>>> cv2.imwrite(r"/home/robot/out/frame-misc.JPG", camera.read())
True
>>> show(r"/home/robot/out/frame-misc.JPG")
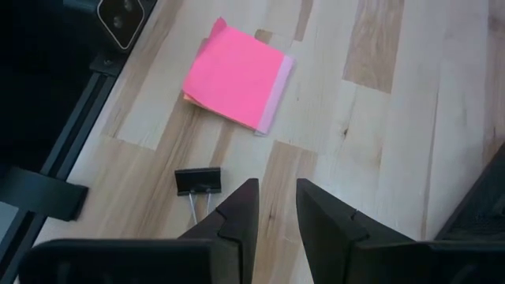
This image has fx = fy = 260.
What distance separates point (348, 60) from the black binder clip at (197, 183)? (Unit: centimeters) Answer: 17.4 cm
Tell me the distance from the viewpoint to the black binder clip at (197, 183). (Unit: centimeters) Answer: 18.9 cm
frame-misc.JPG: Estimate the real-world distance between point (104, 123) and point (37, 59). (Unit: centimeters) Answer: 8.6 cm
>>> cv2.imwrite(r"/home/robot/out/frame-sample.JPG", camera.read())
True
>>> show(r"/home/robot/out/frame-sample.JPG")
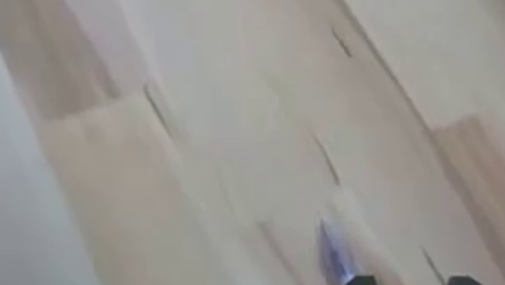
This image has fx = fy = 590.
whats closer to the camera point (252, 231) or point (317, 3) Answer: point (252, 231)
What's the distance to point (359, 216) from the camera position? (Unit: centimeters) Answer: 19.8 cm
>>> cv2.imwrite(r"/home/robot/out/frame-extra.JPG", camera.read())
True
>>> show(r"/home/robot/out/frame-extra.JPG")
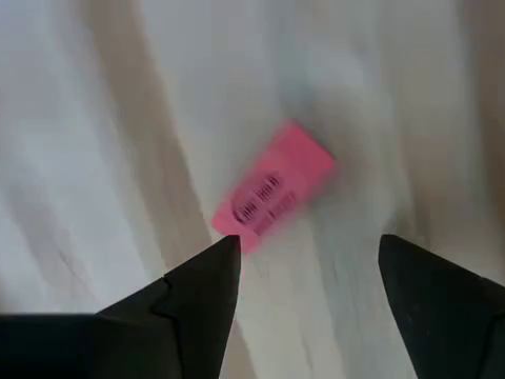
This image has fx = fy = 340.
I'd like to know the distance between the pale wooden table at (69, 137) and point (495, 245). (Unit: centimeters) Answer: 17.0 cm
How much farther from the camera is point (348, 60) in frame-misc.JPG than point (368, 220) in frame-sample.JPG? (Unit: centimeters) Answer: 3.9 cm
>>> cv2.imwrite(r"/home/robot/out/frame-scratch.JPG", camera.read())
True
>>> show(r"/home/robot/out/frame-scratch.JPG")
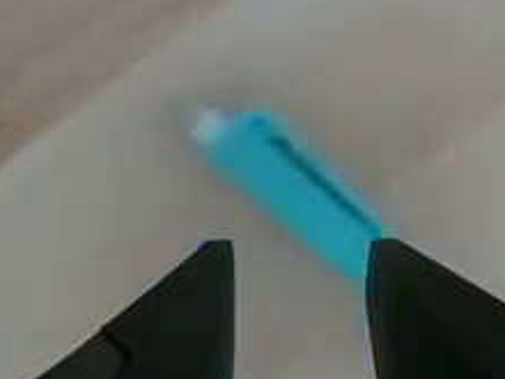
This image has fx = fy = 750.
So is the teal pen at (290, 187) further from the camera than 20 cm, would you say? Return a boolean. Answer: false
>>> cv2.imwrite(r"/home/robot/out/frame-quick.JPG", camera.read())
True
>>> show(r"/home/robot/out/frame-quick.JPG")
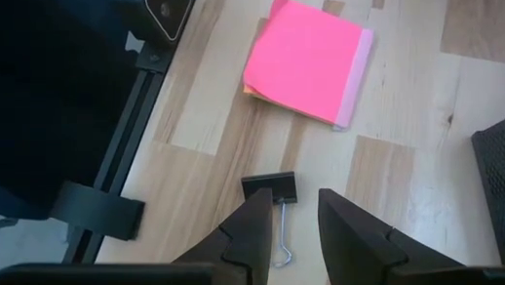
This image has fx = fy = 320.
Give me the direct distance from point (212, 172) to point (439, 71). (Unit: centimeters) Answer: 17.0 cm
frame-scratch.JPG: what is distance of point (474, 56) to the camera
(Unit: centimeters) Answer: 13.3 cm
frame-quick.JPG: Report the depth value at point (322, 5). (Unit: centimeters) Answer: 23.7 cm
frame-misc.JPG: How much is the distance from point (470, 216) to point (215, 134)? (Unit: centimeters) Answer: 20.0 cm
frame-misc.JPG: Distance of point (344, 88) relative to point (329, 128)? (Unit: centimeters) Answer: 4.2 cm
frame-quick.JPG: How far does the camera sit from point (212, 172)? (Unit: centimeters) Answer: 21.0 cm
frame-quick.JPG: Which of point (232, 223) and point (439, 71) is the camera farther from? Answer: point (439, 71)
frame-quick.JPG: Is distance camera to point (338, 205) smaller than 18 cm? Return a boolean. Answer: true
